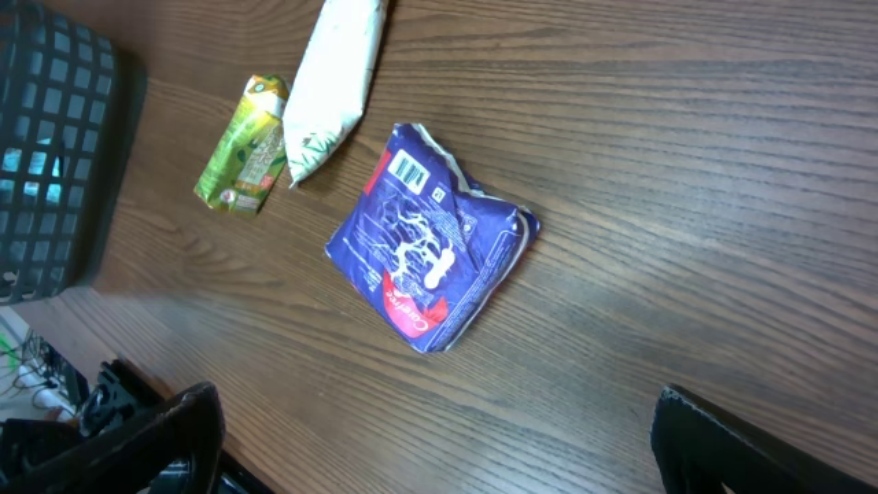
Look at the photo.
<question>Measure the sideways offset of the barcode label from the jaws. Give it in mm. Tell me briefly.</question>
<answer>Around 22 millimetres left.</answer>
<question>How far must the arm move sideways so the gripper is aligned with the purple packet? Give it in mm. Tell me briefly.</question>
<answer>Should be 8 millimetres left.</answer>
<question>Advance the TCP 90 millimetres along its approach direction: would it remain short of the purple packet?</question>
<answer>yes</answer>
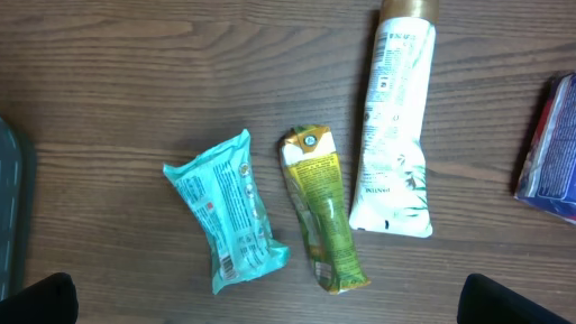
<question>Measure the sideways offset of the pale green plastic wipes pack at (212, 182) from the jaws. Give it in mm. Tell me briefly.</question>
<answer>Around 41 millimetres left.</answer>
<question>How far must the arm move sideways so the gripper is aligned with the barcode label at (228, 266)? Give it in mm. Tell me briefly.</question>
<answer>Should be 28 millimetres left.</answer>
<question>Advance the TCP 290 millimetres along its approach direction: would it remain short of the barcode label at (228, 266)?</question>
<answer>no</answer>
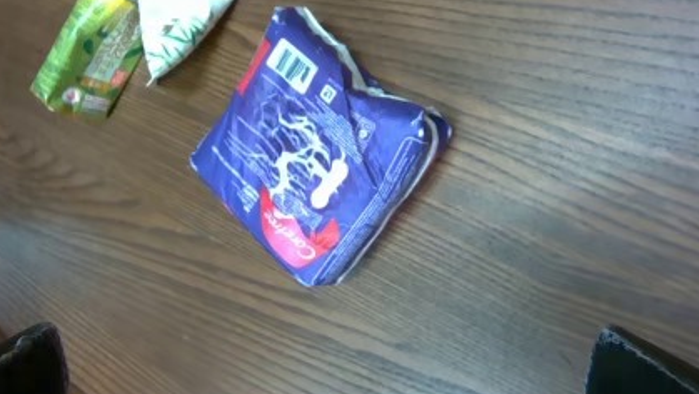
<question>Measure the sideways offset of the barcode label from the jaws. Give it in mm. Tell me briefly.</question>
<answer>Around 24 millimetres left.</answer>
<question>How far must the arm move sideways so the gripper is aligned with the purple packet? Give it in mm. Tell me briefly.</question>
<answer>Should be 4 millimetres left.</answer>
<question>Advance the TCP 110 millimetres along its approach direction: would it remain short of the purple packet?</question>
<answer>yes</answer>
